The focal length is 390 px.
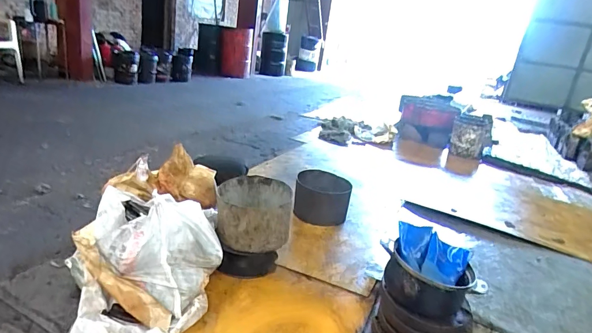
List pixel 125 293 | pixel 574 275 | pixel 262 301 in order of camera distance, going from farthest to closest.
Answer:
pixel 574 275 → pixel 262 301 → pixel 125 293

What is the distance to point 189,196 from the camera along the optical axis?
1.440 m

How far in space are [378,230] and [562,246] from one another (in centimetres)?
92.0

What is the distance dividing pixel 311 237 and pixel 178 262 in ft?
2.154

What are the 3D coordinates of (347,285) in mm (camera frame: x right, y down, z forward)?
(191, 440, 1437)

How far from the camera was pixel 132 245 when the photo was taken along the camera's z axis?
1138 millimetres

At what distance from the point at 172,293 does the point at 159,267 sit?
8.5cm

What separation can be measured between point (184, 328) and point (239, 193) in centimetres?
52.9

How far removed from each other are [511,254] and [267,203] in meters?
1.158

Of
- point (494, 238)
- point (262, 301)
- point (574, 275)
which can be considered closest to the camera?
point (262, 301)

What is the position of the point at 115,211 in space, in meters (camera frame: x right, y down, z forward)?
(-0.552, 0.139, 1.190)

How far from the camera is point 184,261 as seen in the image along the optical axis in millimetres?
1205

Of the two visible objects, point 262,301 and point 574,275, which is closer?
point 262,301

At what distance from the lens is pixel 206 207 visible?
1451mm

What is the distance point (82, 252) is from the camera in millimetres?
1134

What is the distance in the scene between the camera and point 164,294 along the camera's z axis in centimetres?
113.9

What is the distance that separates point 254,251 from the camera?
1.343 meters

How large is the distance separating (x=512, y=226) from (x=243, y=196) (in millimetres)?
1458

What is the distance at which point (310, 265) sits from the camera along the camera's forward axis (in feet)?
5.073

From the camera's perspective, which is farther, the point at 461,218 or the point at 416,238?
the point at 461,218

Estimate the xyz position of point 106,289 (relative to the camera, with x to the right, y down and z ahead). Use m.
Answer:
(-0.536, 0.348, 1.100)

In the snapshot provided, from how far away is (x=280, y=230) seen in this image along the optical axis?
53.43 inches

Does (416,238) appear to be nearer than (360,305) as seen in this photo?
Yes
